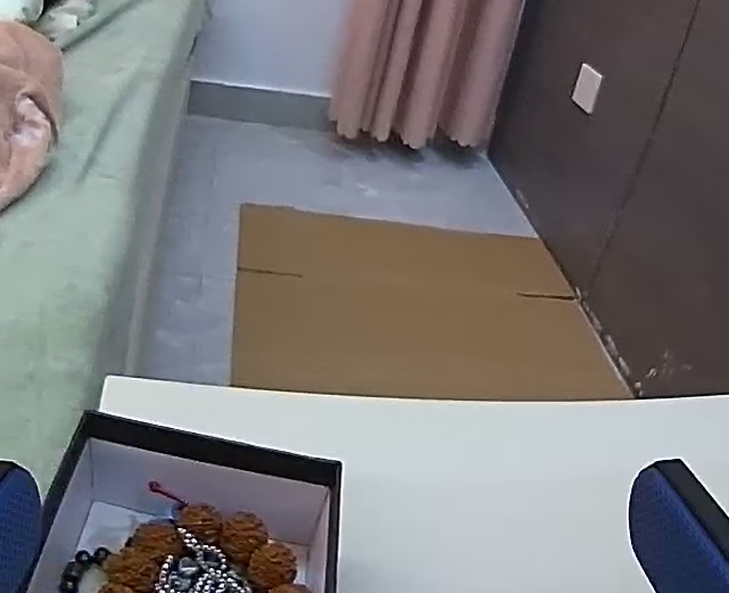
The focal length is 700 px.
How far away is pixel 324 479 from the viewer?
270 mm

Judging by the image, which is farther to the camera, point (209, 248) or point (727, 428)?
point (209, 248)

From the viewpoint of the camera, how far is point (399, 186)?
164.5cm

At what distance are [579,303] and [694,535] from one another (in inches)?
52.62

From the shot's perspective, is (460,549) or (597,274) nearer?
(460,549)

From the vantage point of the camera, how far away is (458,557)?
1.025 ft

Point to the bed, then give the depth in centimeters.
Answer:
[55,198], 49.6 centimeters

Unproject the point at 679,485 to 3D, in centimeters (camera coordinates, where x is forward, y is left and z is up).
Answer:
(9.9, -4.9, -3.0)

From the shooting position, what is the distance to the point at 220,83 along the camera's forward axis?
1711 mm

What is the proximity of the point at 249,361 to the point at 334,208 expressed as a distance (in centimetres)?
53.2

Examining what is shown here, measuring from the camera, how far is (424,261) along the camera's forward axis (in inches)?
54.70

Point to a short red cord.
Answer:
(164, 493)

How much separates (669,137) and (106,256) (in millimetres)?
986

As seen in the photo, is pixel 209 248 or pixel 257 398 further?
pixel 209 248

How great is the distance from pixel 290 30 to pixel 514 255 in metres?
0.793

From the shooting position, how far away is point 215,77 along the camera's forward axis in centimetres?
171.0

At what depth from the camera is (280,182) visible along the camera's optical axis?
153.8 centimetres

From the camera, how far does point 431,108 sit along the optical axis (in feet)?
5.471

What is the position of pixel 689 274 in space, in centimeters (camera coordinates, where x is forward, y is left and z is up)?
(103.7, -52.1, 3.0)
